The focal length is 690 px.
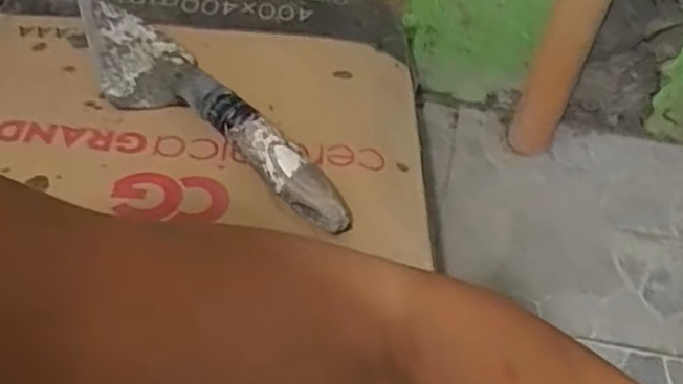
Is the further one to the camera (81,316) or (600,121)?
(600,121)

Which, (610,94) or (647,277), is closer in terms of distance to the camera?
(647,277)

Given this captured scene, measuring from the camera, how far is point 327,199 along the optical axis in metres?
0.503

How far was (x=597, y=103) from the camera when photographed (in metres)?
0.911

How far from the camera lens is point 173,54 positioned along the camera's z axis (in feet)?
2.026

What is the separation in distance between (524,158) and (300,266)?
2.233ft

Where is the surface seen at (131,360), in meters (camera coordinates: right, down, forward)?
(-0.071, 0.057, 0.238)

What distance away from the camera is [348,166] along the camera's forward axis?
57.0cm

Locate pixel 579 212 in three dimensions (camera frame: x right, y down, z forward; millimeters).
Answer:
(298, 26, 847)

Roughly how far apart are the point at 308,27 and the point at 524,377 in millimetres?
476

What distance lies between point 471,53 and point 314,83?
13.04 inches

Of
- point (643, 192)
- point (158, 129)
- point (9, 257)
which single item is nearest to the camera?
point (9, 257)

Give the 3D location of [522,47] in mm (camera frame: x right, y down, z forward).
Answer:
(232, -186, 868)

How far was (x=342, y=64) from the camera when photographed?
0.643 m

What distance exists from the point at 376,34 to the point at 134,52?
24.5 cm

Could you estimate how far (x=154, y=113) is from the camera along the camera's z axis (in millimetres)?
593

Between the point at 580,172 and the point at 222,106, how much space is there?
21.58 inches

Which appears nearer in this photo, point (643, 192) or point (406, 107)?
point (406, 107)

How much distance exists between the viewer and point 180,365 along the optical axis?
0.248 meters

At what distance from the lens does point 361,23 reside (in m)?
0.703

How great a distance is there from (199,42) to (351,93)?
0.506ft

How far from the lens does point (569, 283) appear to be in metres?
0.795

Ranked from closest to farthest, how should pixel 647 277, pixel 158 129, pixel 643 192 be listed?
pixel 158 129
pixel 647 277
pixel 643 192
